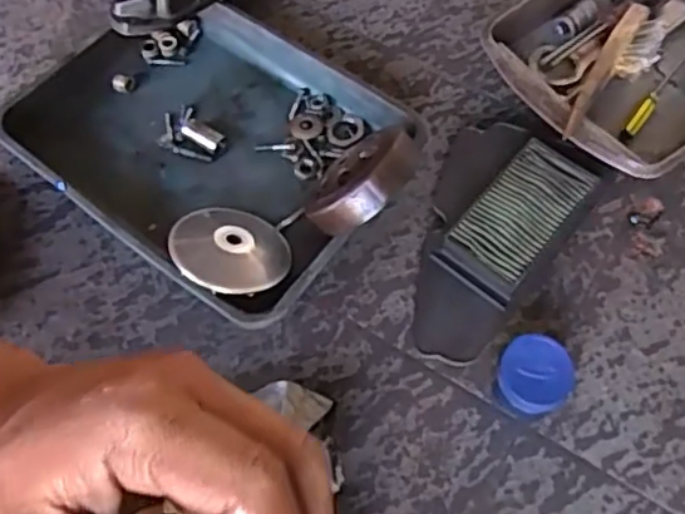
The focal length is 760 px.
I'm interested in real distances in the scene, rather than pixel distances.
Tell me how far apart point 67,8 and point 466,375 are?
1.987 feet

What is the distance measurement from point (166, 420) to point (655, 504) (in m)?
0.53

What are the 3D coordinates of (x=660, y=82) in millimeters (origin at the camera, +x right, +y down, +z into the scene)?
(346, -192, 811)

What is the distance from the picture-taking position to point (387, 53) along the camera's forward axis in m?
0.83

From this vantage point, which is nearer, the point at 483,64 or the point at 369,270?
the point at 369,270

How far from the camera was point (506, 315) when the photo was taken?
2.294 feet

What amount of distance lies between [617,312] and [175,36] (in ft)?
1.76

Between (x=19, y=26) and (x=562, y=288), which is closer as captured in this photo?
(x=562, y=288)

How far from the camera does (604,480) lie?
25.28 inches

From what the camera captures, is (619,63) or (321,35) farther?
(321,35)

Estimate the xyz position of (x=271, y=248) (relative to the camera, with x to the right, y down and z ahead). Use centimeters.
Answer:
(-6.6, -1.1, 71.7)

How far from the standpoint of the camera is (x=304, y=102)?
79.5 centimetres

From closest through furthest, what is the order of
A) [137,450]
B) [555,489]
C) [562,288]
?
1. [137,450]
2. [555,489]
3. [562,288]

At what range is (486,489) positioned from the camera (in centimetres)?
63.9

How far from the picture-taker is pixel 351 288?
71.3 cm

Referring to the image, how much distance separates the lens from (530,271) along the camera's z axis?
0.72m

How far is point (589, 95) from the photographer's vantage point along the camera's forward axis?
731mm

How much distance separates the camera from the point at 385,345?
69.1cm

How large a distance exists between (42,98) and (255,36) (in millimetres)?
228

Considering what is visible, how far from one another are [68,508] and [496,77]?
695 millimetres

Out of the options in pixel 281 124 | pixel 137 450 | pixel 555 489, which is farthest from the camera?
pixel 281 124

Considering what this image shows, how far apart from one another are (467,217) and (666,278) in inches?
7.70

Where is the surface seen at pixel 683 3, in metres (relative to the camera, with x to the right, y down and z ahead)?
(0.398, -0.299, 0.861)
